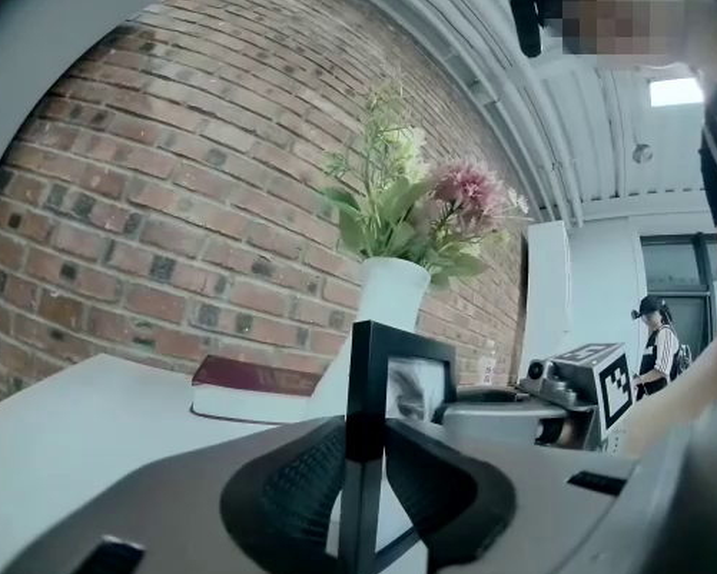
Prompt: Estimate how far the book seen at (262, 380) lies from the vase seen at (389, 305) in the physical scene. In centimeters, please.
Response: About 25.3 cm.

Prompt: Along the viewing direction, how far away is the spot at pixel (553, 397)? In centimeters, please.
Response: About 13.4 cm.

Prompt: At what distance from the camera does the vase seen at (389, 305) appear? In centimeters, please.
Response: About 15.7 cm.

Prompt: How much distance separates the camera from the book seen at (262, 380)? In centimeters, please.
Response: About 29.5 cm.

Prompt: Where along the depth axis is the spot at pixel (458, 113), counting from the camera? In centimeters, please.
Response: About 97.0 cm.

